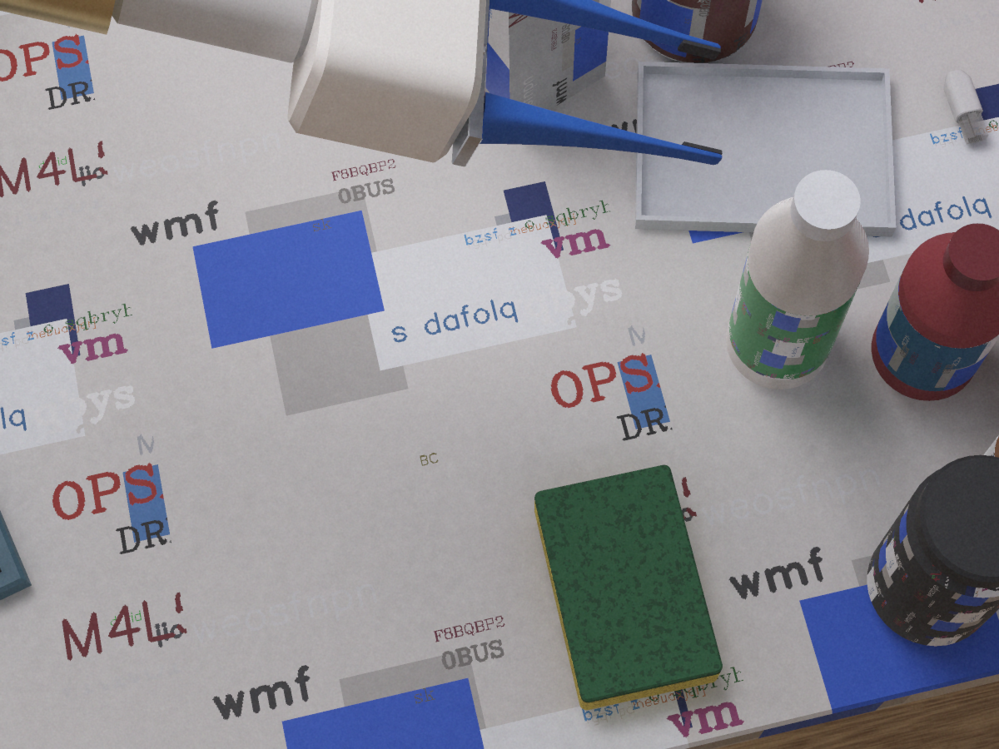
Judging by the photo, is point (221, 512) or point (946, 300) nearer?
point (946, 300)

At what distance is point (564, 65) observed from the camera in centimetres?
99.3

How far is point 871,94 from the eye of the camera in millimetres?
1027

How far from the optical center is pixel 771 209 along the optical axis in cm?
86.8

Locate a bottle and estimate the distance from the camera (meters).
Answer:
[941, 314], 0.876 meters

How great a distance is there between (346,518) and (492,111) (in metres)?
0.322

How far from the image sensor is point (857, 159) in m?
1.012

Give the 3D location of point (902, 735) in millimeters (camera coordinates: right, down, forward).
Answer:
(404, 363, 1802)

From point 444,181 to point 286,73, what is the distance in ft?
0.382

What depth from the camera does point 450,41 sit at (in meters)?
0.671

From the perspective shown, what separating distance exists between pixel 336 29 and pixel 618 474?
343 millimetres

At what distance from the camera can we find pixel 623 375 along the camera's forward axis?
97.1 centimetres

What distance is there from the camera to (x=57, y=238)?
1.005 meters

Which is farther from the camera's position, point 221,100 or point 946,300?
point 221,100

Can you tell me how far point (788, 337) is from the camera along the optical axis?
2.948 ft

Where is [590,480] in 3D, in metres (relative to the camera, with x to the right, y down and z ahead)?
(0.047, 0.055, 0.923)

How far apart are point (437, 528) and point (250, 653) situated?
116 millimetres

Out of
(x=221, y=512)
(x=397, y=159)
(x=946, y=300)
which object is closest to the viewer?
(x=946, y=300)
